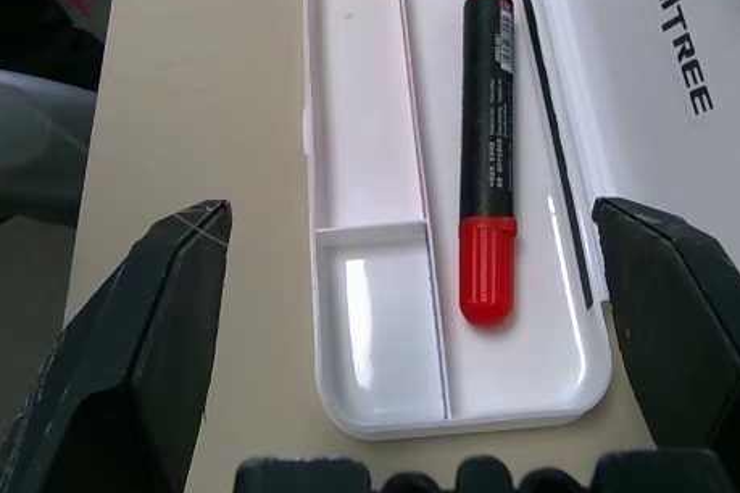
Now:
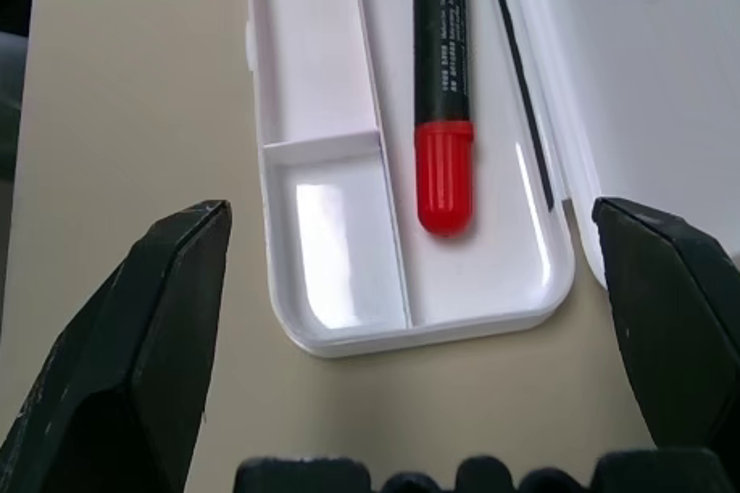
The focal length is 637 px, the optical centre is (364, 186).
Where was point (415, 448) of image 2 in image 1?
out of view
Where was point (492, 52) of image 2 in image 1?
[536, 149]
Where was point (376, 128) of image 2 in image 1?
[423, 219]
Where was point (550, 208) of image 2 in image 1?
[588, 306]
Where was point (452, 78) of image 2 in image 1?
[498, 174]
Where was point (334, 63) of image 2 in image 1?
[385, 151]
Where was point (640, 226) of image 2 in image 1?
on the gripper
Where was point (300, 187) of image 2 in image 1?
[348, 270]
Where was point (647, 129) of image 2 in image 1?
hidden
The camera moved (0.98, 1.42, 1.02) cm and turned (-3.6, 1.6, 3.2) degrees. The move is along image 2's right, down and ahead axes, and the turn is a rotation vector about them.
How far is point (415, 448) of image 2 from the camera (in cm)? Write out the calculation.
Same point in image 1: out of view, so can't triangulate
Depth by eye ≈ 17.0 cm
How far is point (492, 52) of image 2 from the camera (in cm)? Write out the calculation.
Same point in image 1: (536, 149)
Lens distortion: small
With the camera's turn undone = (536, 149) rotated by (3.6, -1.6, -3.2) degrees = (515, 100)
Parallax in y = 100 - 52 = 48 px
Pixels from centre = 100 - 186 = -86 px
Depth = (focal length × move down - pixels from centre × move ahead) / parallax = (637 × 1.42 - (-86) × 1.02) / 48 = (904.54 - (-87.72)) / 48 = 992.26 / 48 = 20.7 cm
